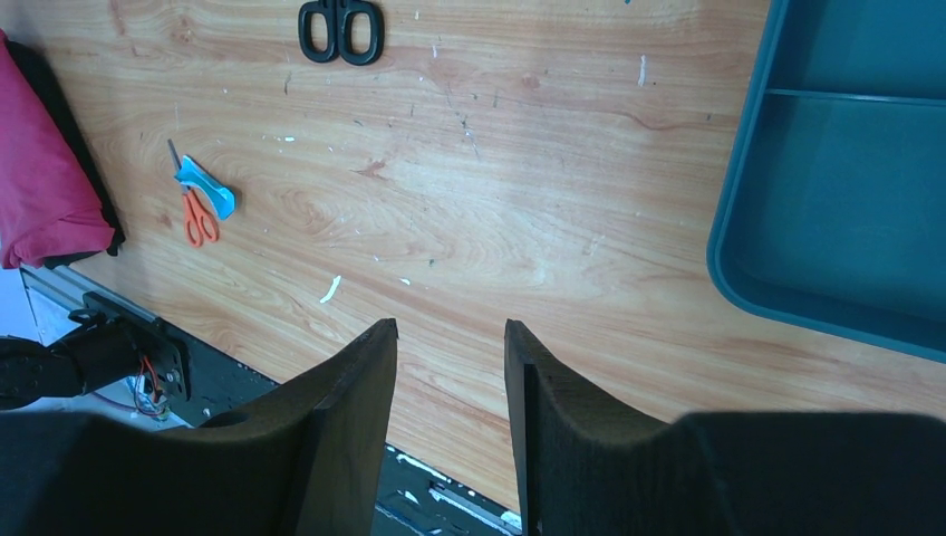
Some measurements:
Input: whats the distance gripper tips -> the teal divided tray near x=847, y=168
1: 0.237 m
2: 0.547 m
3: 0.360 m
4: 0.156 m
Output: 4: 0.156 m
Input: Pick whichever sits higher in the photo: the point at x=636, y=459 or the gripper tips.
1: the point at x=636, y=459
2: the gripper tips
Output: 2: the gripper tips
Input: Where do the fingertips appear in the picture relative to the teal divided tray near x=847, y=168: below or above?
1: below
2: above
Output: 1: below
